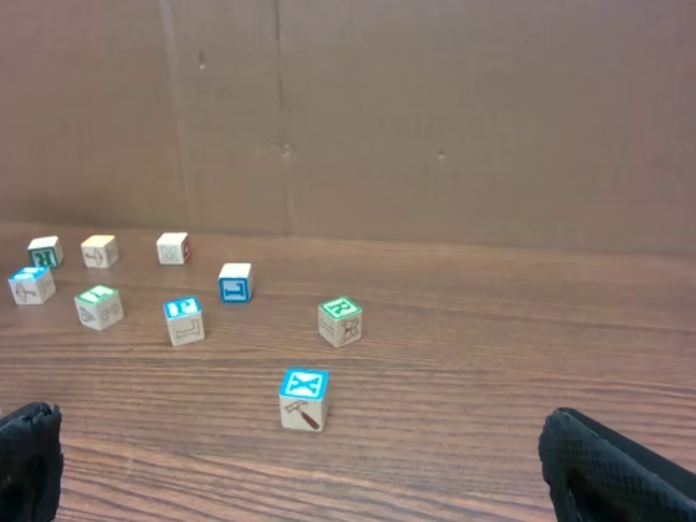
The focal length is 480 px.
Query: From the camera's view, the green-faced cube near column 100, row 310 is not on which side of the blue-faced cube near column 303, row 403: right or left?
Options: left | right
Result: right
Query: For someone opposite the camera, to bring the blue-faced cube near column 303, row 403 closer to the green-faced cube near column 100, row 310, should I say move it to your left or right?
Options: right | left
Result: right
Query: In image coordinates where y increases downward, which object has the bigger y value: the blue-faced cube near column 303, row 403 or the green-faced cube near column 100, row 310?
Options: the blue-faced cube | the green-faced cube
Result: the blue-faced cube
